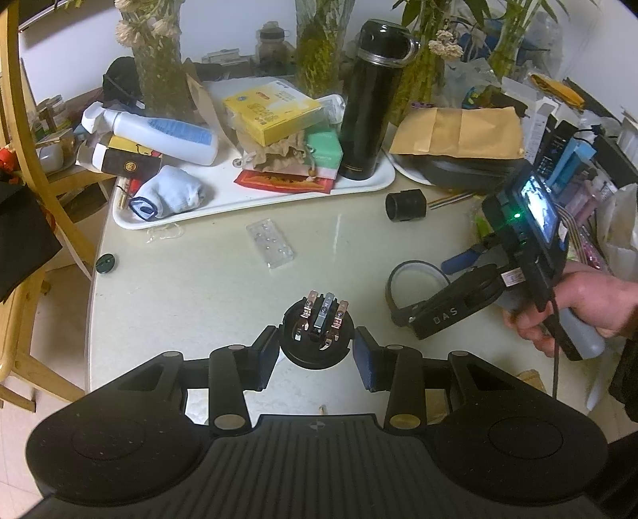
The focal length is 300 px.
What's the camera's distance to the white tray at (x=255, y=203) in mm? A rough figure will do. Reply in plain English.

The range from the camera to the white tray at (x=255, y=203) is 370 mm.

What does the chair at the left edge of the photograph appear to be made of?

The chair appears to be made of light-coloured wood.

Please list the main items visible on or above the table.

White tray, spray bottle, yellow box, black flask, brown envelope, glass vases, blue cloth, handheld device, black gripper

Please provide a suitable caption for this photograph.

A black gripper reaches over a cluttered pale table while a person's hand holds a device at the right.

